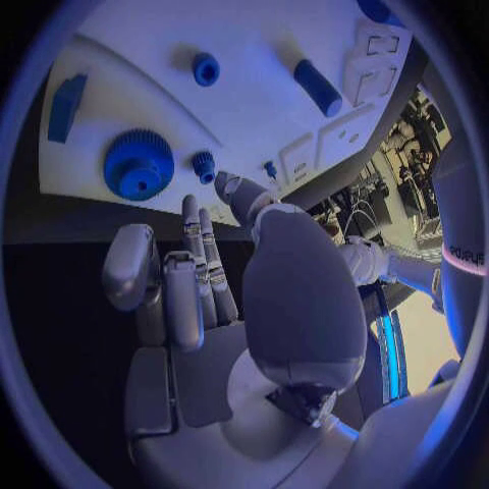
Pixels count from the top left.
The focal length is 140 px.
Input: Any idea how wide the tiny blue gear at x=204, y=163 is? No need to be exact.
Output: 2 cm.
Input: How far off is the tiny blue gear at x=204, y=163 from whoever took this picture?
[1] 12 cm [2] 24 cm [3] 102 cm [4] 50 cm
Output: 1
